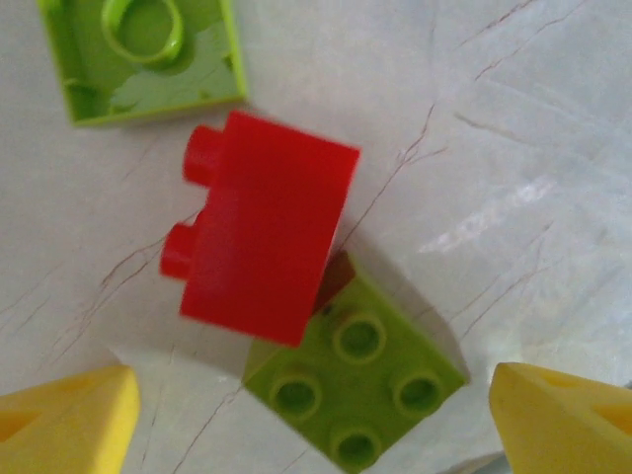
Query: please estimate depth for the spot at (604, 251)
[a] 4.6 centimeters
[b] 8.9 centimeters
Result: b
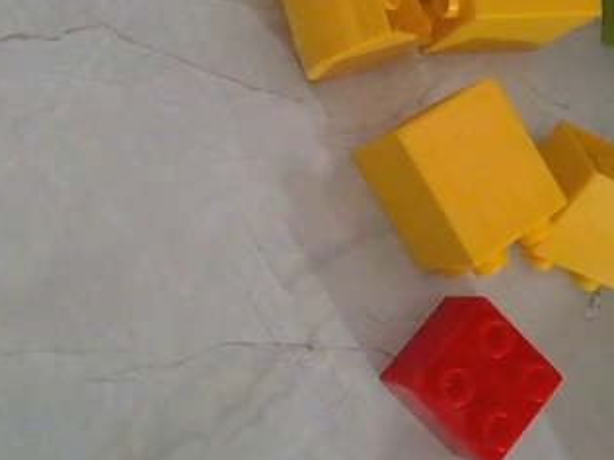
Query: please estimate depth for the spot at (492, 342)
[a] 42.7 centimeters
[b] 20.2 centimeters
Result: b
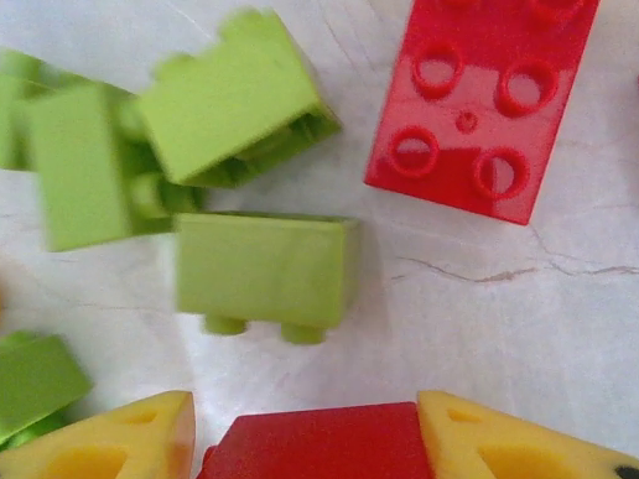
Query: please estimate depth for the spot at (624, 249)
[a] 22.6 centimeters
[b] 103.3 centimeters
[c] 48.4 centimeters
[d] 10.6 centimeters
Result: d
